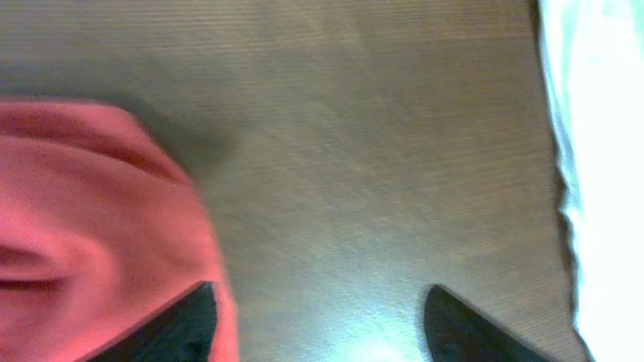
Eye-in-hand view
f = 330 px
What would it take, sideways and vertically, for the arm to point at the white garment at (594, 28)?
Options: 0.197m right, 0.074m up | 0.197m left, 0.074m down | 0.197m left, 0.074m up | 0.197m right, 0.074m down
0.197m right, 0.074m up
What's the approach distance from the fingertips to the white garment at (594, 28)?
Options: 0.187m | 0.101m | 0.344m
0.187m
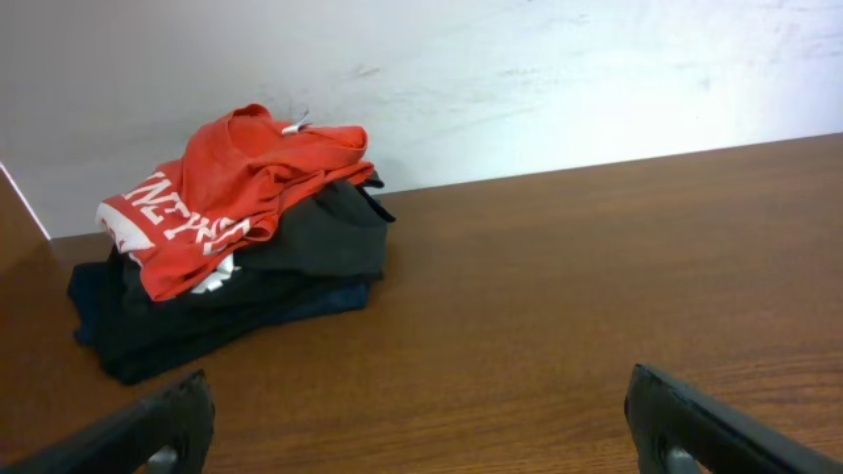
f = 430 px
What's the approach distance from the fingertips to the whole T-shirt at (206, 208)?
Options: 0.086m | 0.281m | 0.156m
0.281m
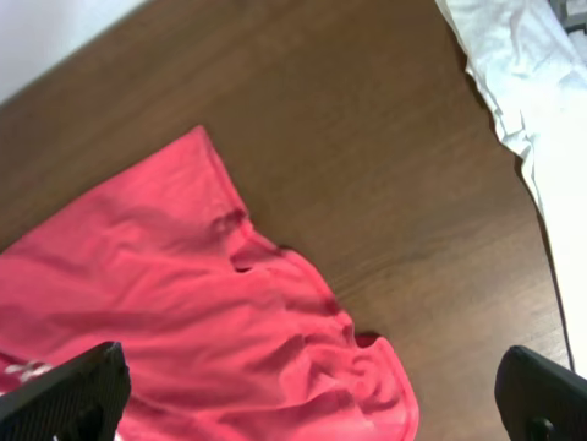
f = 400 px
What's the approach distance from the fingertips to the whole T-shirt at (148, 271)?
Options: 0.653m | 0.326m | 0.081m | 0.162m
0.326m
